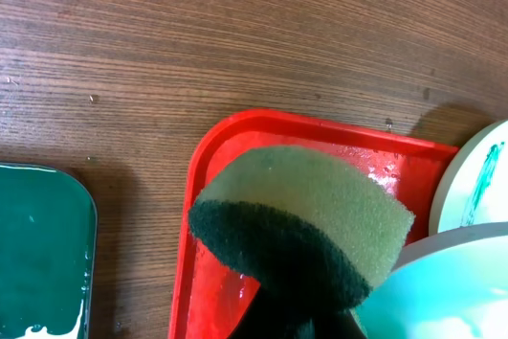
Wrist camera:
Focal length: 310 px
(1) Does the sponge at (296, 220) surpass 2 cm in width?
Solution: yes
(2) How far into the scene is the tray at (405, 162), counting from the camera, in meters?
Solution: 0.283 m
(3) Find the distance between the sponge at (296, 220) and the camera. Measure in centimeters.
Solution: 6.3 cm
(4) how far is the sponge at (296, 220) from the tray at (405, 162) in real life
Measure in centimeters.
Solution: 24.1 cm
